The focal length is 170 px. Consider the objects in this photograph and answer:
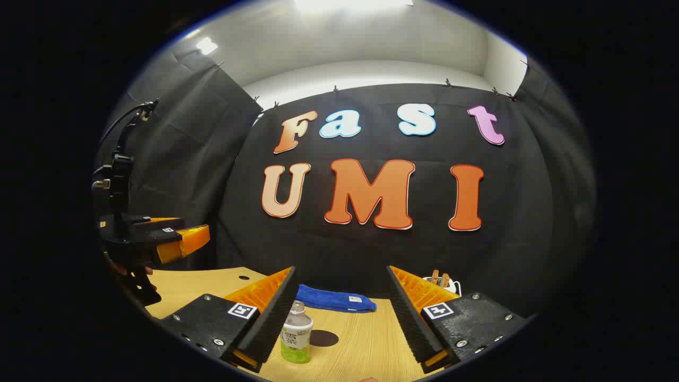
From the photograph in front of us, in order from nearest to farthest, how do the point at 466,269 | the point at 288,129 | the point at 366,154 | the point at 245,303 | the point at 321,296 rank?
the point at 245,303 < the point at 466,269 < the point at 321,296 < the point at 366,154 < the point at 288,129

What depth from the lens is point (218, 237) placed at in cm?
92.2

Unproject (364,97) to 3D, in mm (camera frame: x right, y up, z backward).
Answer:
(142, 668, -856)

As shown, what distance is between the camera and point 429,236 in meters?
0.543

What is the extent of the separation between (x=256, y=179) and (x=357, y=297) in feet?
2.959

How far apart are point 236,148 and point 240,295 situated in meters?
1.346

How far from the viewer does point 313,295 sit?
57.7 centimetres

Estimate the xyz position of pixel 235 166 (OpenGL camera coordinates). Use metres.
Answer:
(-0.790, 0.247, -1.076)

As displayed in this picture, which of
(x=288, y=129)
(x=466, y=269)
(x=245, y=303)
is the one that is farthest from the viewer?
(x=288, y=129)

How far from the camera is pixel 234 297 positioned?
73mm

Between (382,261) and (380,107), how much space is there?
2.798 feet

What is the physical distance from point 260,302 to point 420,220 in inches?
23.57

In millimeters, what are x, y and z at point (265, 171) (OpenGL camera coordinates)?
(-449, 168, -932)

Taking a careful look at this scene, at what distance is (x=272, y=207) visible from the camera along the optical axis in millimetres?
823

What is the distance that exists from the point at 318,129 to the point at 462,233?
0.906m

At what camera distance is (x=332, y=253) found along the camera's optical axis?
662 millimetres

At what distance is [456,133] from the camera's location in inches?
23.35

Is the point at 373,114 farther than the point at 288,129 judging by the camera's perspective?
No

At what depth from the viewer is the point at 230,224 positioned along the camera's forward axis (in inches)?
35.96

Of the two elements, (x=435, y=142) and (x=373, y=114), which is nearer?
(x=435, y=142)

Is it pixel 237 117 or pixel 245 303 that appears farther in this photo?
pixel 237 117

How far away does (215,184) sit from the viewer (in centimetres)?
90.5

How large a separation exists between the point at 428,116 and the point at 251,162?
1110 mm
